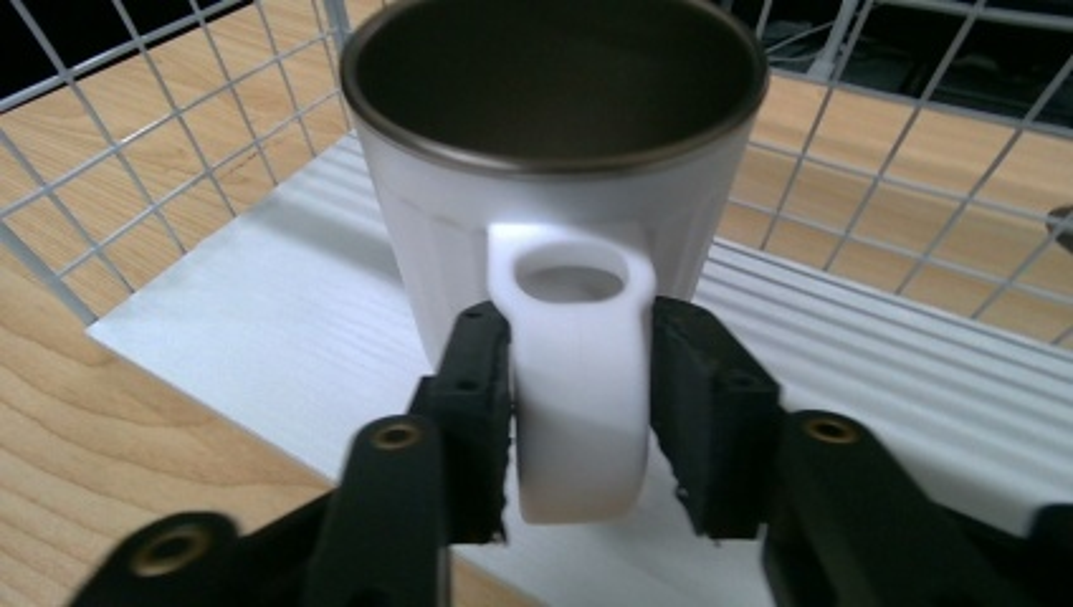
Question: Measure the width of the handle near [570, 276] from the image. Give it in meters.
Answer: Around 0.018 meters across.

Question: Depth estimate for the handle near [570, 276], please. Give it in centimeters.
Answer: The depth is 8.6 centimeters.

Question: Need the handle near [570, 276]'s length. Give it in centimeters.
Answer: About 4.4 centimeters.

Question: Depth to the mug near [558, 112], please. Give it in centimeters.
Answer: The depth is 16.4 centimeters.

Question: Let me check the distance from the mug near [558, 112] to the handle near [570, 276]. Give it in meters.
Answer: Best guess: 0.094 meters.

